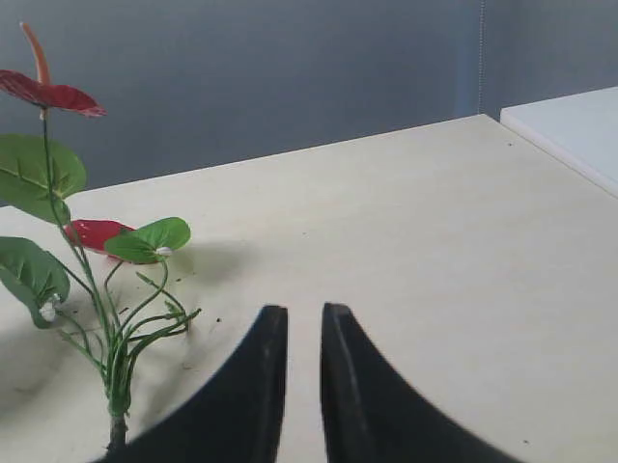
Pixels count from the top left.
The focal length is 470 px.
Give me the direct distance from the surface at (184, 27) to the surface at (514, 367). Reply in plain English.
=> The straight-line distance between the surface at (184, 27) and the surface at (514, 367) is 0.718 m.
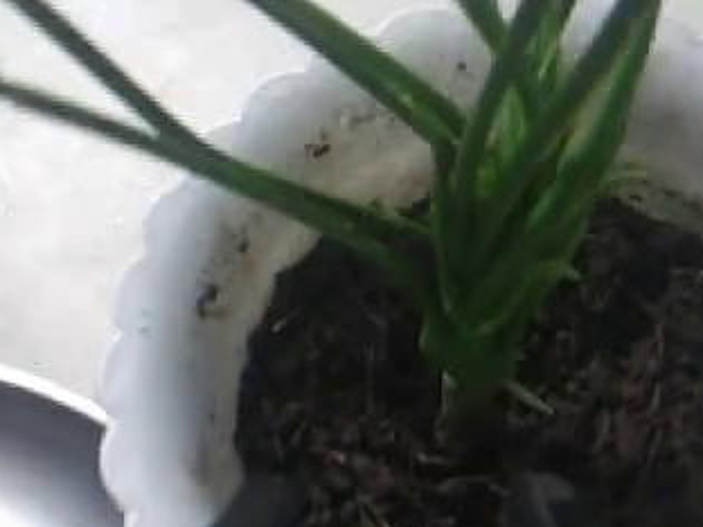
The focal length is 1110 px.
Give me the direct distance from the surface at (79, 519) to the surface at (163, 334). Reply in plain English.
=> The straight-line distance between the surface at (79, 519) and the surface at (163, 334) is 0.092 m.
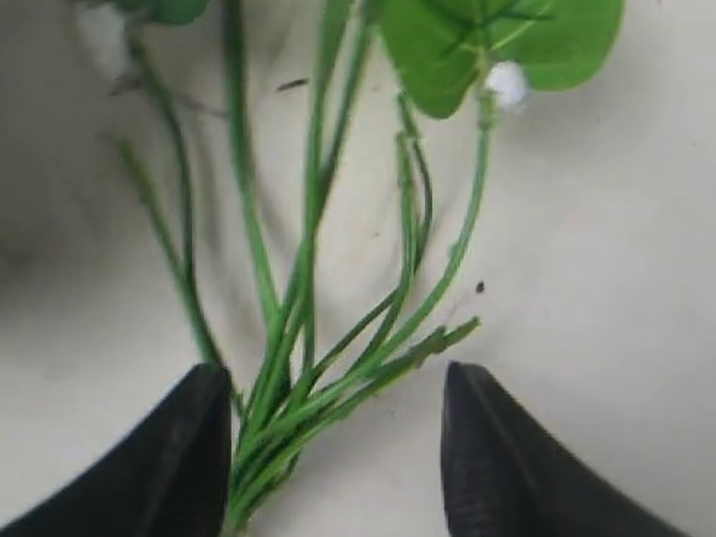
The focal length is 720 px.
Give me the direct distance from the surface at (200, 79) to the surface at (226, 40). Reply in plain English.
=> The straight-line distance between the surface at (200, 79) and the surface at (226, 40) is 0.014 m.
